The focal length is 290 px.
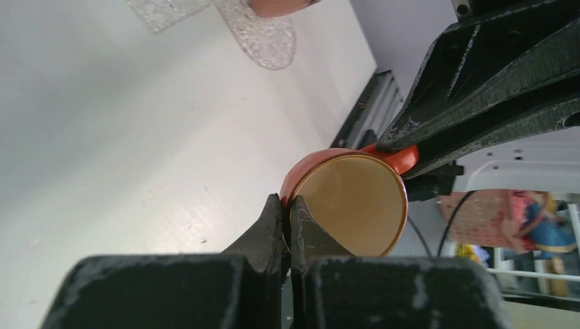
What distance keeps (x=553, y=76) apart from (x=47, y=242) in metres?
0.28

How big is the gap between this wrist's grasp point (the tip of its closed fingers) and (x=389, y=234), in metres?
0.06

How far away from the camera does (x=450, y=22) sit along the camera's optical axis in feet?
1.82

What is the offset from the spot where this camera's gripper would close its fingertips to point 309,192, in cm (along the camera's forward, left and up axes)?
(0.3, -1.1, 0.4)

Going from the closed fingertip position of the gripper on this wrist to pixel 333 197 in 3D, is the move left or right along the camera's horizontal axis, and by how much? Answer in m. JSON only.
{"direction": "right", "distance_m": 0.024}

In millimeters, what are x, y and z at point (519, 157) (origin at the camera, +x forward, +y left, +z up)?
(348, -272, 10)

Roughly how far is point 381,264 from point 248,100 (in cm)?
31.0

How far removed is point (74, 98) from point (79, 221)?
8.4 cm

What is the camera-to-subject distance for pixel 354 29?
0.56m

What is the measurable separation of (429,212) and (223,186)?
1.967 ft

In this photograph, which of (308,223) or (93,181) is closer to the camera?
(308,223)

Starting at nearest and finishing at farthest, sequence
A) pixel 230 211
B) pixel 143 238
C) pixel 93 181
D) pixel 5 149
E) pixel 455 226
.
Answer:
pixel 5 149, pixel 93 181, pixel 143 238, pixel 230 211, pixel 455 226

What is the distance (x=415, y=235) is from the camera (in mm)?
642

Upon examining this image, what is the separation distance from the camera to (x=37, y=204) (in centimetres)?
18.0

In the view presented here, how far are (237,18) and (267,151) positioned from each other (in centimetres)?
15.1

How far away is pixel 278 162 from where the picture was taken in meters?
0.35

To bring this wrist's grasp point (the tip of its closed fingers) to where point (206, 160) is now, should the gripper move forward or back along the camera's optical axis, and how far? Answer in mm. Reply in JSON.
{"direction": "forward", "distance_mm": 126}

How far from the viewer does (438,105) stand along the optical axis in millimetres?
144

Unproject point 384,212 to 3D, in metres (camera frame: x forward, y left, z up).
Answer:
(0.152, -0.048, -0.024)

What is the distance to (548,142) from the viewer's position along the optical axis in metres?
0.34

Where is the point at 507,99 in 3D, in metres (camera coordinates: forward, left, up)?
(0.129, -0.096, 0.029)

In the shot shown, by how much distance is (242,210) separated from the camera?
0.987 feet

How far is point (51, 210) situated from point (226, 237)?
0.14m

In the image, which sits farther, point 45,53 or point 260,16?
point 260,16

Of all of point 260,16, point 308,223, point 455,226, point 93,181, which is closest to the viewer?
point 308,223

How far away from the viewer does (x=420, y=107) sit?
152mm
